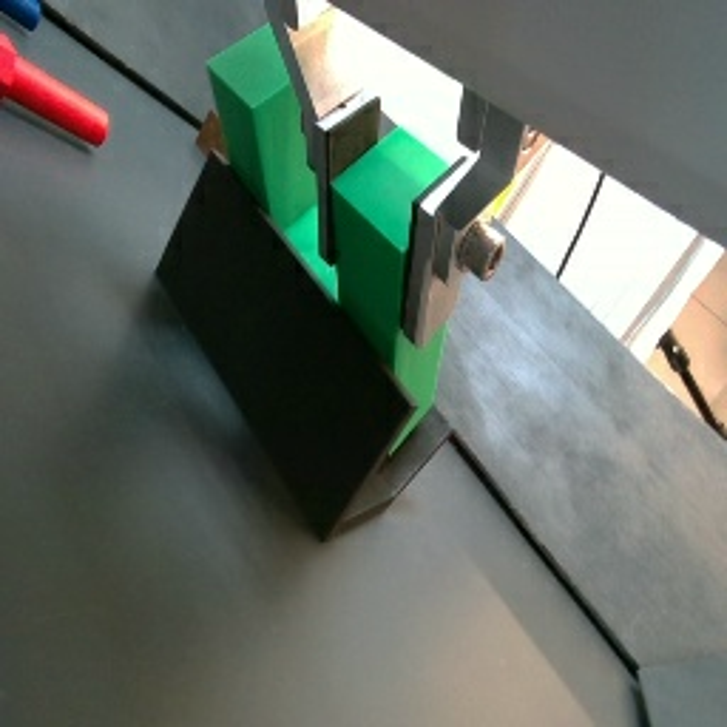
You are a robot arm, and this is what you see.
In this image, which is closer: pixel (438, 506) or pixel (279, 228)?
Pixel (279, 228).

which is nearer, pixel (558, 478) or pixel (603, 271)
Pixel (558, 478).

Of pixel (362, 299) and pixel (714, 251), which sits deeper in the scene?
Pixel (714, 251).

Can you estimate how far pixel (438, 506) is from pixel (279, 228)? A rough figure will do.
About 152 mm.

